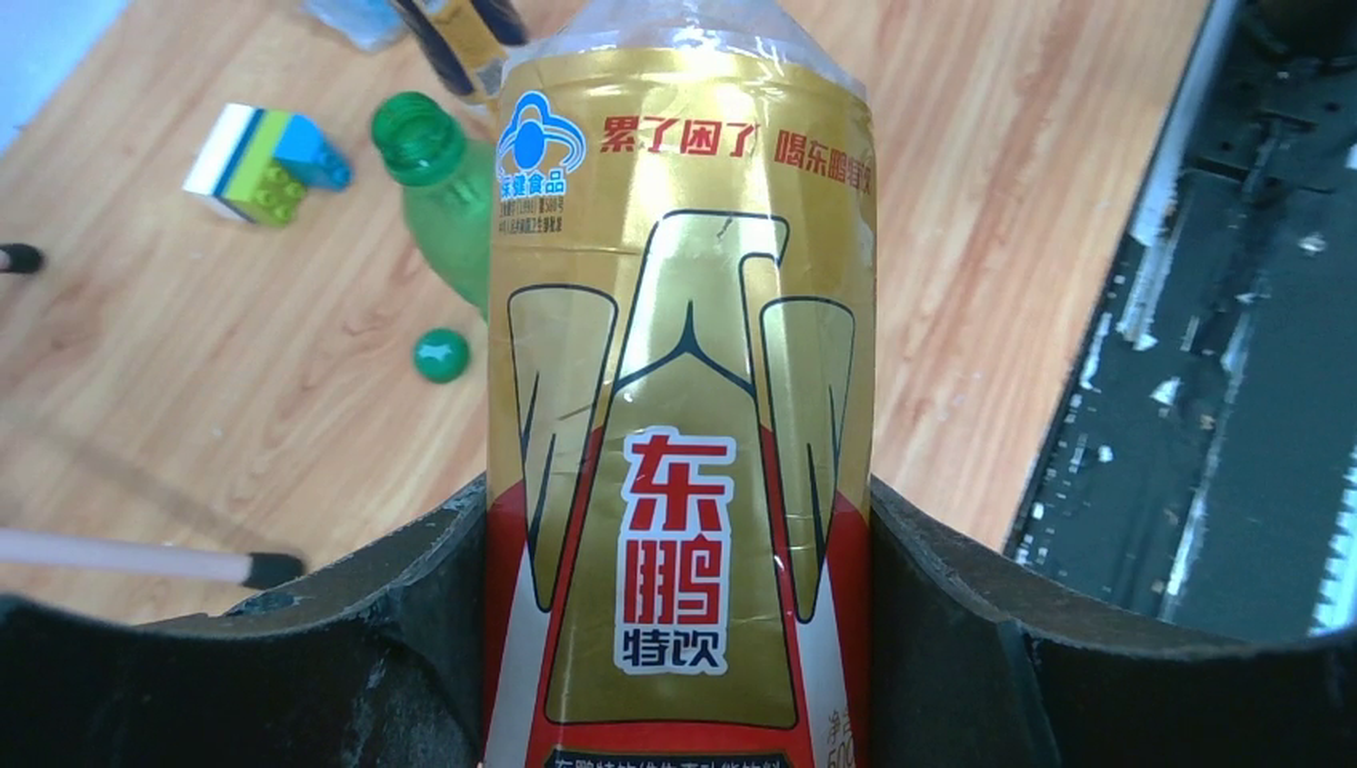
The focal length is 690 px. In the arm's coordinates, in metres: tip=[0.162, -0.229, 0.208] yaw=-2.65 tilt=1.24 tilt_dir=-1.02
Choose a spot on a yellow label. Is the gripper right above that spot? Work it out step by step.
Yellow label: at (685, 271)
Going straight down, the gripper lands at: (684, 471)
Error right in the picture ≈ 0.011 m
Error up in the picture ≈ 0.012 m
Picture right, in the arm's axes = (cos(yaw), sin(yaw)) = (cos(-2.65), sin(-2.65)) = (-0.882, -0.472)
Picture up, in the arm's axes = (-sin(yaw), cos(yaw)) = (0.472, -0.882)
Move = error right × picture right + error up × picture up = 0.011 × (-0.882, -0.472) + 0.012 × (0.472, -0.882) = (-0.004, -0.016) m
New position = tip + move = (0.162, -0.229) + (-0.004, -0.016) = (0.158, -0.245) m
Distance to move = √((-0.004)² + (-0.016)²) = 0.016 m
Lined up (within 0.02 m)? 0.016 < 0.02, so yes
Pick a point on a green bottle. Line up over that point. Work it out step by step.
Green bottle: at (440, 164)
Going straight down, the gripper lands at: (684, 471)
Error right in the picture ≈ -0.098 m
Error up in the picture ≈ 0.128 m
Picture right, in the arm's axes = (cos(yaw), sin(yaw)) = (cos(-2.65), sin(-2.65)) = (-0.882, -0.472)
Picture up, in the arm's axes = (-sin(yaw), cos(yaw)) = (0.472, -0.882)
Move = error right × picture right + error up × picture up = -0.098 × (-0.882, -0.472) + 0.128 × (0.472, -0.882) = (0.147, -0.067) m
New position = tip + move = (0.162, -0.229) + (0.147, -0.067) = (0.309, -0.296) m
Distance to move = √(0.147² + (-0.067)²) = 0.162 m
Lined up before the move (within 0.02 m)? 0.162 ≥ 0.02, so no
